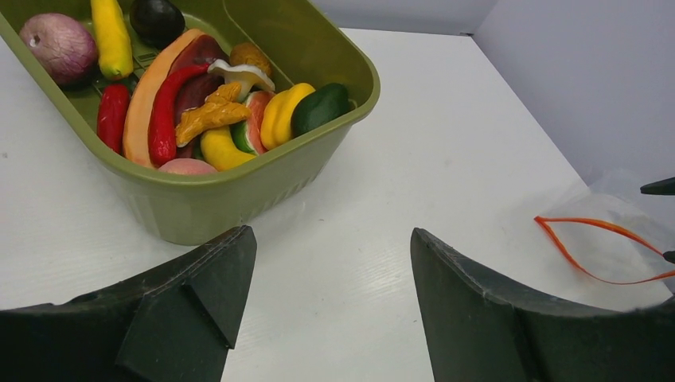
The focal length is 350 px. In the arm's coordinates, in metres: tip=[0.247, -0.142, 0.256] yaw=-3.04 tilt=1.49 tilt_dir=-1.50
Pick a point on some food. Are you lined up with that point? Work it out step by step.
Food: at (55, 36)
Going straight down, the gripper lands at: (253, 341)
Gap right in the image ≈ -0.256 m
Gap up in the image ≈ 0.263 m
Image right, in the arm's axes = (cos(yaw), sin(yaw)) = (cos(-3.04), sin(-3.04)) = (-0.995, -0.101)
Image up, in the arm's axes = (-sin(yaw), cos(yaw)) = (0.101, -0.995)
Move = gap right × image right + gap up × image up = -0.256 × (-0.995, -0.101) + 0.263 × (0.101, -0.995) = (0.281, -0.236) m
Target = tip + move = (0.247, -0.142) + (0.281, -0.236) = (0.528, -0.378) m
Distance to move = √(0.281² + (-0.236)²) = 0.367 m
Lined up (within 0.02 m)? 0.367 ≥ 0.02, so no
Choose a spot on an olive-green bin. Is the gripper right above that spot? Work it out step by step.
Olive-green bin: at (186, 207)
Going straight down, the gripper lands at: (253, 341)
Gap right in the image ≈ -0.080 m
Gap up in the image ≈ 0.074 m
Image right, in the arm's axes = (cos(yaw), sin(yaw)) = (cos(-3.04), sin(-3.04)) = (-0.995, -0.101)
Image up, in the arm's axes = (-sin(yaw), cos(yaw)) = (0.101, -0.995)
Move = gap right × image right + gap up × image up = -0.080 × (-0.995, -0.101) + 0.074 × (0.101, -0.995) = (0.087, -0.066) m
Target = tip + move = (0.247, -0.142) + (0.087, -0.066) = (0.334, -0.208) m
Distance to move = √(0.087² + (-0.066)²) = 0.109 m
Lined up (within 0.02 m)? 0.109 ≥ 0.02, so no
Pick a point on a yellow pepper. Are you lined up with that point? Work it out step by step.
Yellow pepper: at (275, 127)
Going straight down, the gripper lands at: (253, 341)
Gap right in the image ≈ -0.019 m, ignoring height (the point only appears right of the landing spot because of the viewpoint)
Gap up in the image ≈ 0.209 m
Image right, in the arm's axes = (cos(yaw), sin(yaw)) = (cos(-3.04), sin(-3.04)) = (-0.995, -0.101)
Image up, in the arm's axes = (-sin(yaw), cos(yaw)) = (0.101, -0.995)
Move = gap right × image right + gap up × image up = -0.019 × (-0.995, -0.101) + 0.209 × (0.101, -0.995) = (0.040, -0.206) m
Target = tip + move = (0.247, -0.142) + (0.040, -0.206) = (0.287, -0.348) m
Distance to move = √(0.040² + (-0.206)²) = 0.210 m
Lined up (within 0.02 m)? 0.210 ≥ 0.02, so no
